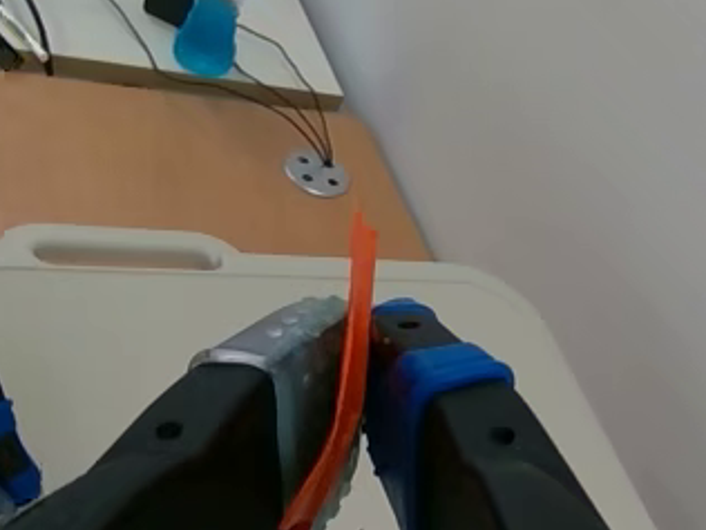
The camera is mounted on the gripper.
the point at (215, 95)/the orange handle at (351, 381) farther from lens:
point at (215, 95)
the point at (371, 517)/the point at (45, 70) farther from lens:
point at (45, 70)
the point at (347, 74) depth (from camera) (millimetres):
1137
dist the point at (311, 363) to the orange handle at (351, 381) (millimetres):
8
the point at (575, 45) depth value (millimetres):
764
the point at (215, 95) → the point at (371, 517) length (millimetres):
680
